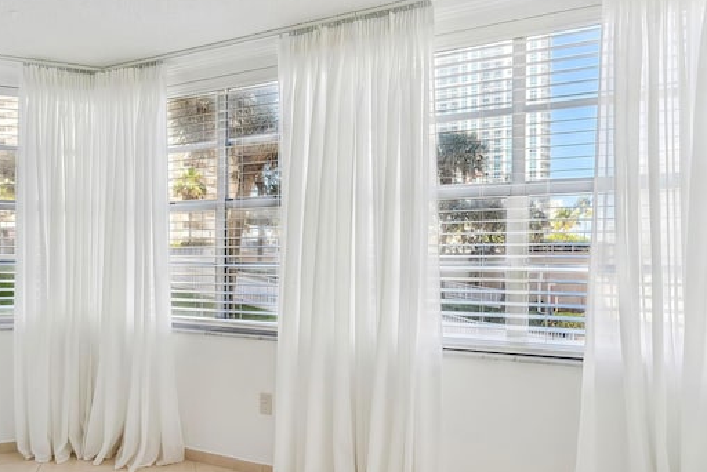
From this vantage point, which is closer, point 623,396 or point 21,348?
point 623,396

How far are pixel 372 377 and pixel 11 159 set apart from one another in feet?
9.10

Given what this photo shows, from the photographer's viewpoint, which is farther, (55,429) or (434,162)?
(55,429)

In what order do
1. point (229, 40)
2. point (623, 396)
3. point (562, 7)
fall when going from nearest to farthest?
point (623, 396) → point (562, 7) → point (229, 40)

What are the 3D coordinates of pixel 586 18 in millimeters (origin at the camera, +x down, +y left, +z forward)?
(-952, -1022, 2215)

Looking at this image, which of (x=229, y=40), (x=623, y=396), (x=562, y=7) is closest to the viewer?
(x=623, y=396)

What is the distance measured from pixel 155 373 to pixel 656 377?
2.57m

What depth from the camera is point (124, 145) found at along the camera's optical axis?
10.1 ft

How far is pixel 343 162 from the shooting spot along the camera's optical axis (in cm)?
247

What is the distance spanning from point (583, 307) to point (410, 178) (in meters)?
0.96

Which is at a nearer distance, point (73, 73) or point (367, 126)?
point (367, 126)

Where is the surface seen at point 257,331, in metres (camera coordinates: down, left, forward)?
(0.57, 0.56, 2.92)

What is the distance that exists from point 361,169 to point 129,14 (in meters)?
1.38

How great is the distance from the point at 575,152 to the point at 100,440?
3118 millimetres

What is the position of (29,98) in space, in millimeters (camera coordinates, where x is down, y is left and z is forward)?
(-843, 1991, 3100)

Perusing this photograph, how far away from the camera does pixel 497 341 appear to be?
234 centimetres

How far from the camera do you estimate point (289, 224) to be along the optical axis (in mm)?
2571

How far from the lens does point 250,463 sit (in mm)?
2870

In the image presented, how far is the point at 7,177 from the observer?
10.8 feet

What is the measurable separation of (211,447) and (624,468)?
2.24 m

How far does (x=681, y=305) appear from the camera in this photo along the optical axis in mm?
1862

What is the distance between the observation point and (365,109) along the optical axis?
244cm

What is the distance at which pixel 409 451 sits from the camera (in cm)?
223
